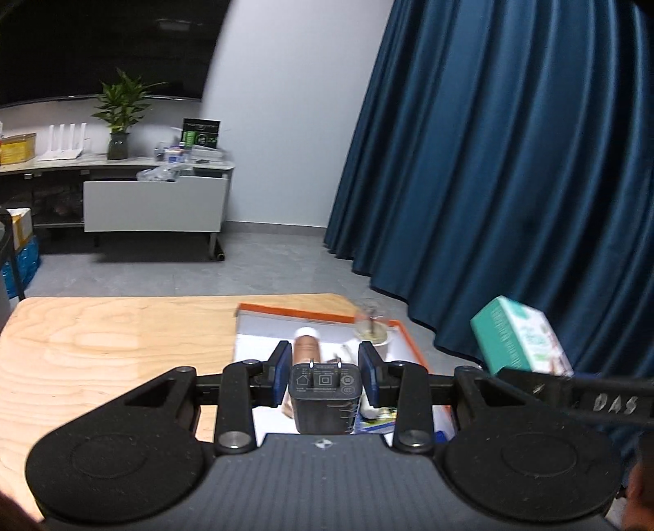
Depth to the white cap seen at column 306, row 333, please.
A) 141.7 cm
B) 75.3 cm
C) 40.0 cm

C

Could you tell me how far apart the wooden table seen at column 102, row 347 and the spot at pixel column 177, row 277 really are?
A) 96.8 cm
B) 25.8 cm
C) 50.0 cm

A

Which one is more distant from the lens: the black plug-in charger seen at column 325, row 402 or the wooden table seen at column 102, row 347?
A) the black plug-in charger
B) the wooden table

B

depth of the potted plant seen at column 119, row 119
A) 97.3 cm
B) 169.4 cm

A

